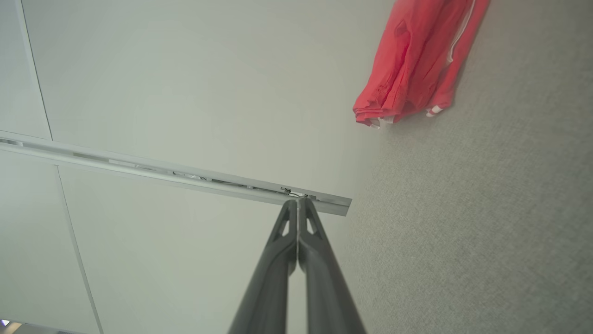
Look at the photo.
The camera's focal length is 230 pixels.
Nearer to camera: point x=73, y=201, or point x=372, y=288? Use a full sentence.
Between point x=73, y=201 and point x=372, y=288, the one closer to the camera is point x=372, y=288.
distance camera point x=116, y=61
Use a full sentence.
The depth of point x=116, y=61 is 609 millimeters.
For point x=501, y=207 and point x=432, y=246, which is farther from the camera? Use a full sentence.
As for point x=501, y=207 and point x=432, y=246, the farther away is point x=432, y=246.
